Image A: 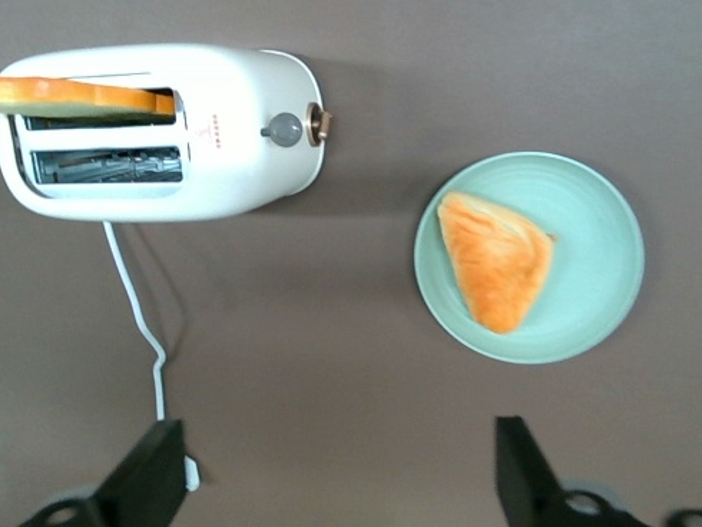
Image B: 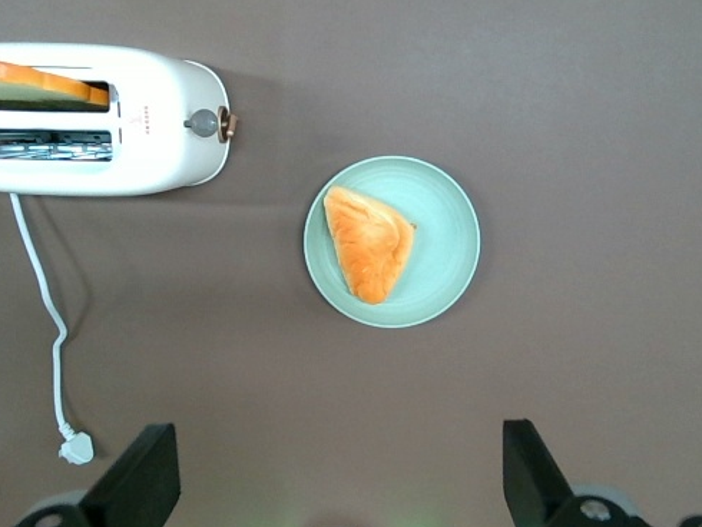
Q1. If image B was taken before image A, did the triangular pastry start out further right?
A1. no

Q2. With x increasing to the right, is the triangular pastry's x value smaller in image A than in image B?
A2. no

